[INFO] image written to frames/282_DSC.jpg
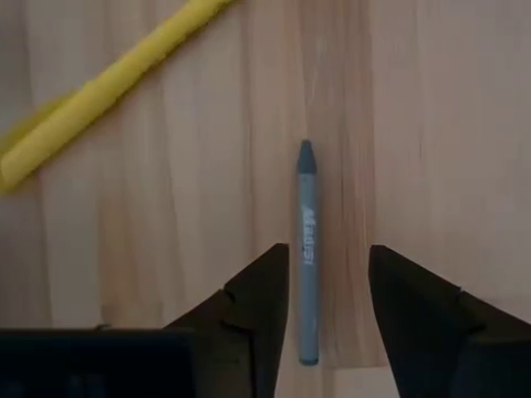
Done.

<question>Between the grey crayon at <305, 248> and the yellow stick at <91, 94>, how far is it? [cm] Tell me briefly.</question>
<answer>Roughly 10.4 cm in a straight line.</answer>
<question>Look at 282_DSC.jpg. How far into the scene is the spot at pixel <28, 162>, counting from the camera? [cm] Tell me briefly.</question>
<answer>Around 15.4 cm.</answer>
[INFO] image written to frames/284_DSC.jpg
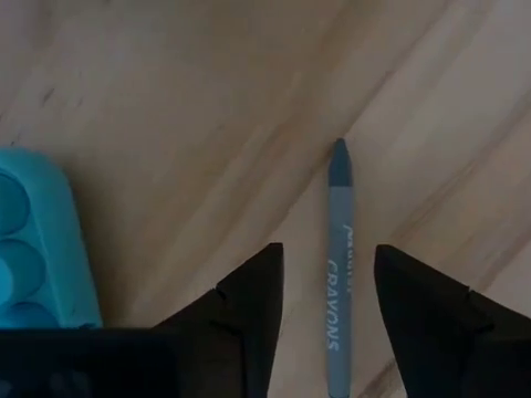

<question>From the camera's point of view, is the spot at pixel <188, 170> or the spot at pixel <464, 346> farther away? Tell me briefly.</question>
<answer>Farther: the spot at pixel <188, 170></answer>
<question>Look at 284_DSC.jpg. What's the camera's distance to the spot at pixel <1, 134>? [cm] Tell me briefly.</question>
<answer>It's 12.5 cm away.</answer>
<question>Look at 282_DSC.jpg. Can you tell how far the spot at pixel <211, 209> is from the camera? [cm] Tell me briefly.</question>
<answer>It's 14.9 cm away.</answer>
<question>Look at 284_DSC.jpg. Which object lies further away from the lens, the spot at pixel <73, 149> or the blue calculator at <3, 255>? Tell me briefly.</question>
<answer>The more distant is the spot at pixel <73, 149>.</answer>
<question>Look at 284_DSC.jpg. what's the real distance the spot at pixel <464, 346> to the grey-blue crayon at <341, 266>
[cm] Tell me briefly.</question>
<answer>Close to 5.9 cm.</answer>
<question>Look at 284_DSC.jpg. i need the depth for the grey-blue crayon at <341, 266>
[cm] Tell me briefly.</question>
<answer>About 11.5 cm.</answer>
